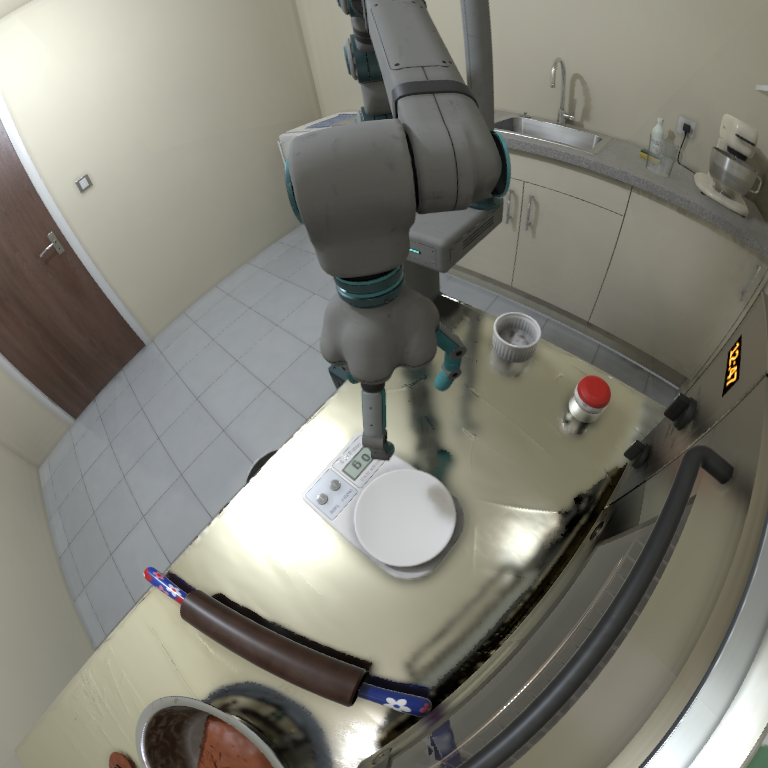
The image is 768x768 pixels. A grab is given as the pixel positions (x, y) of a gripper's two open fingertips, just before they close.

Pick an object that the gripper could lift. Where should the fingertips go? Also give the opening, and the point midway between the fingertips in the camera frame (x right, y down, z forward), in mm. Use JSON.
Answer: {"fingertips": [[258, 669], [275, 624]], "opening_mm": 76, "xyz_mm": [-159, 357, 348]}

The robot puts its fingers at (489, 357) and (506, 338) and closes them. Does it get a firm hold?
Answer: Yes

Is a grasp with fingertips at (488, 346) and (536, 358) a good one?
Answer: Yes

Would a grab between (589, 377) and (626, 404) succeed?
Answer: No

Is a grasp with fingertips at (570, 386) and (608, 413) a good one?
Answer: Yes

